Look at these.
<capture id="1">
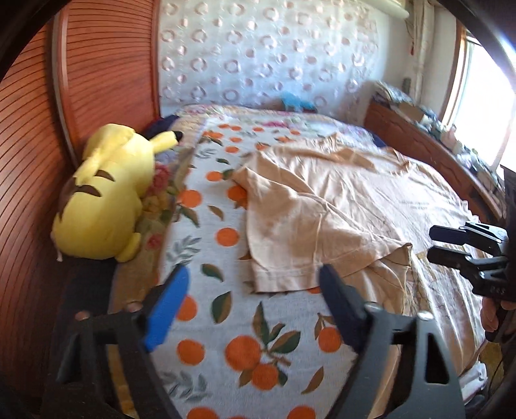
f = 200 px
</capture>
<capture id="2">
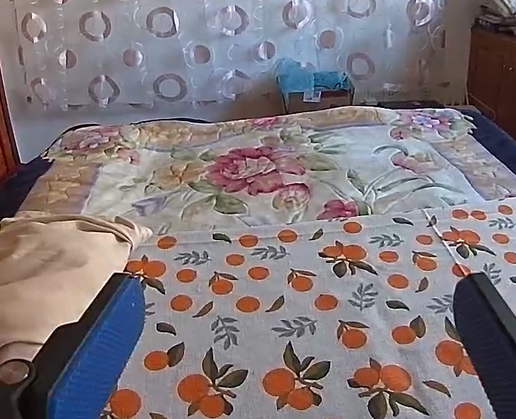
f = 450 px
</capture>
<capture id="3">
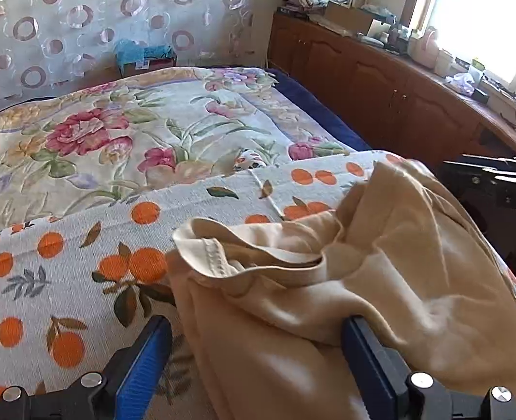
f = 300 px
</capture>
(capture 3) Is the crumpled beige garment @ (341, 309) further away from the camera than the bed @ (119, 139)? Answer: no
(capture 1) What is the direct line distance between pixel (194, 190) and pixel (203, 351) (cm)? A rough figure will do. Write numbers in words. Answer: sixteen centimetres
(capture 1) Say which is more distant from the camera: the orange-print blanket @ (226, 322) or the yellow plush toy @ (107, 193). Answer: the yellow plush toy
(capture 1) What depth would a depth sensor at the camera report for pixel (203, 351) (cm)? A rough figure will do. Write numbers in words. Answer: eleven centimetres
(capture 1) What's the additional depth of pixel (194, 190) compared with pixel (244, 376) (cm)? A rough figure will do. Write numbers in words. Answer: eleven centimetres
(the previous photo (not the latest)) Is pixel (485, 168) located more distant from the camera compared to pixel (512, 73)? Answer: no
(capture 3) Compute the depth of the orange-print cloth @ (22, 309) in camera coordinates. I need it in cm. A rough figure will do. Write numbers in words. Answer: thirteen centimetres
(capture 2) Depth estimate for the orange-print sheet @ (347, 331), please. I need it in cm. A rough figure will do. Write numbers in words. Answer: thirty-six centimetres
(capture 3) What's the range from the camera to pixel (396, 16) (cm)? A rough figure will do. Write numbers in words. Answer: one hundred thirty-eight centimetres
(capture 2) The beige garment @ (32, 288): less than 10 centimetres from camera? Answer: no
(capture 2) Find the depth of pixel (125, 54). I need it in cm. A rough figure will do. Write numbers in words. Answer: one hundred ninety-three centimetres
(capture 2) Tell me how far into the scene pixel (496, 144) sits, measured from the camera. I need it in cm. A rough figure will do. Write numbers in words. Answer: one hundred twenty-nine centimetres
